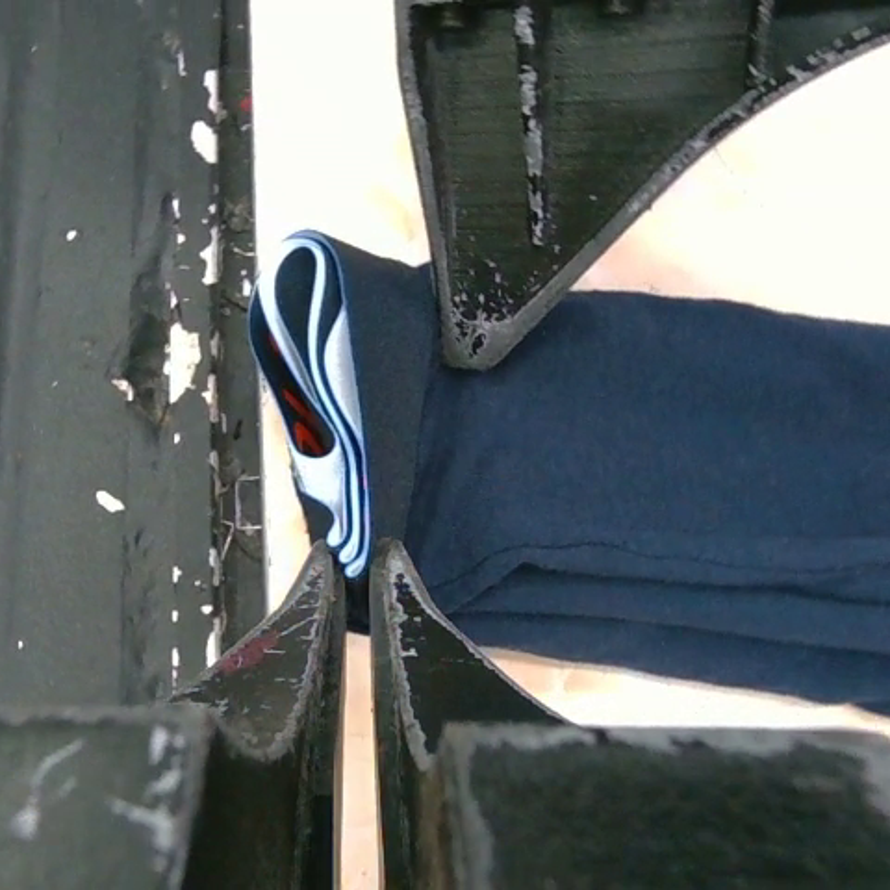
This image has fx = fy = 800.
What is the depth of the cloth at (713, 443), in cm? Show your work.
Real size ≈ 8.9 cm
Endpoints: (678, 675), (734, 305)
Apparent size = √((734 - 678)² + (675 - 305)²) = 374 px
Depth = focal length · real size / apparent size = 800 · 8.9 / 374 = 19.0 cm
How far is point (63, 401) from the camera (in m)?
0.174
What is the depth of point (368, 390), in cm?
16.3
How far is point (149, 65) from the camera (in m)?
0.204
